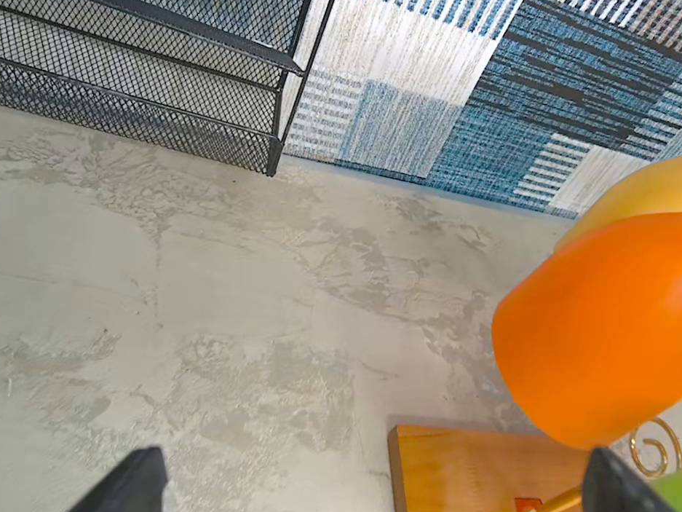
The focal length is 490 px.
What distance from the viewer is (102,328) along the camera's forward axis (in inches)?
15.22

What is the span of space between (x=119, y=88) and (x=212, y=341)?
0.26m

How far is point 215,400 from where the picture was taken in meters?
0.38

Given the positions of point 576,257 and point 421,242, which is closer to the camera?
point 576,257

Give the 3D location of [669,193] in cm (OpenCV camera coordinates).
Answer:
(18.0, -3.2, 25.6)

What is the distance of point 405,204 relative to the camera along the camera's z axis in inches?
23.48

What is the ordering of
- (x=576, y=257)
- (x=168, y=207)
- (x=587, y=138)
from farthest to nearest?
(x=587, y=138), (x=168, y=207), (x=576, y=257)

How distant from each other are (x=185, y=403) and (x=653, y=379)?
30.1 centimetres

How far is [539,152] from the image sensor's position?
0.65m

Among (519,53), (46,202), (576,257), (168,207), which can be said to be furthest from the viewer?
(519,53)

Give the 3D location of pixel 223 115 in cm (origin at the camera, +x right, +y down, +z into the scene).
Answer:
(-12.1, -13.8, 50.5)

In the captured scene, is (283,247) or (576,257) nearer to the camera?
(576,257)

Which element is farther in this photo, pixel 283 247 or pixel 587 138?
pixel 587 138

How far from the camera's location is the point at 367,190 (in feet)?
1.93

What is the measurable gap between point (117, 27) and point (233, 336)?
11.35 inches

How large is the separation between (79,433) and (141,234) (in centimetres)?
16.2

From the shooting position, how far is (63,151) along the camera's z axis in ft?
1.55

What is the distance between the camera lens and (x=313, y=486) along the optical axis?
37.1cm

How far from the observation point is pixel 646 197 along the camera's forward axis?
0.26 m

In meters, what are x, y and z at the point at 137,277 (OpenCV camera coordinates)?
(-0.167, 0.014, 0.420)

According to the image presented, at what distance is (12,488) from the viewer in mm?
316

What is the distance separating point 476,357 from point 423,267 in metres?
0.11

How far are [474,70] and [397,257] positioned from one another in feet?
0.74
